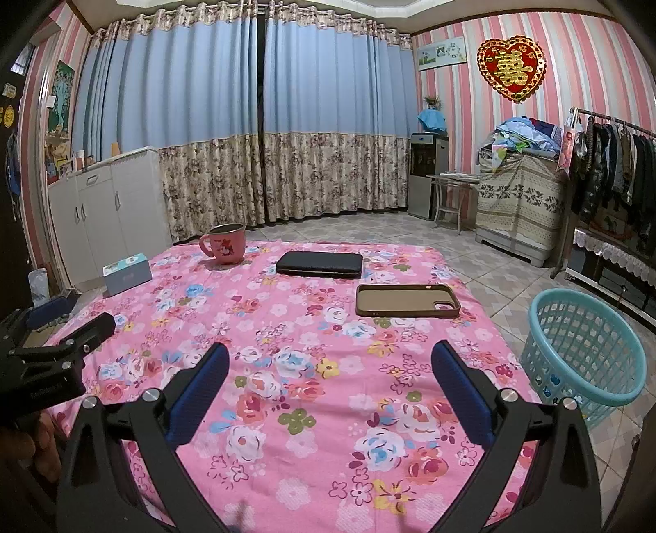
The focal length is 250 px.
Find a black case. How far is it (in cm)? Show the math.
Pixel: (294, 263)
Opposite edges: (277, 262), (361, 266)
Size in the image = sqrt((361 - 277)**2 + (266 - 262)**2) = 84 px
Physical size ~ 15.4 cm
Distance from the camera = focal length * physical size / size in the image = 250 * 15.4 / 84 = 45.8 cm
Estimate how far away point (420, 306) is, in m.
0.336
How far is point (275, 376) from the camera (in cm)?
23.1
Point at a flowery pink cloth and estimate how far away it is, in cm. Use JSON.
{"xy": [331, 426], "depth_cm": 17.8}
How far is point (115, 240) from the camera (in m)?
1.351
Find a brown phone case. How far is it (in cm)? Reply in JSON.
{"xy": [374, 300], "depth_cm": 35.5}
